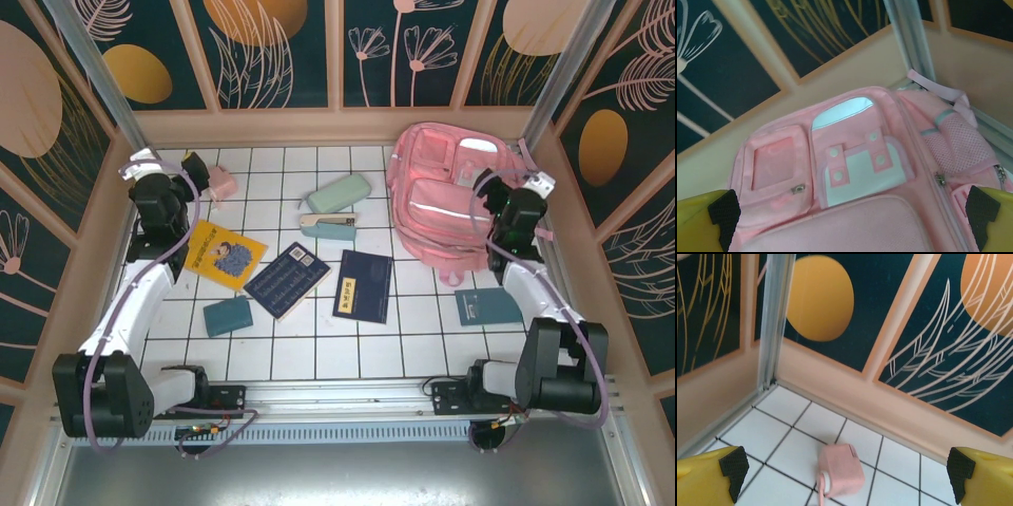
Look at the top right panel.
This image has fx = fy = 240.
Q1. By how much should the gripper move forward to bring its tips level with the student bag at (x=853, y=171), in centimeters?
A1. 16.6 cm in the pointing direction.

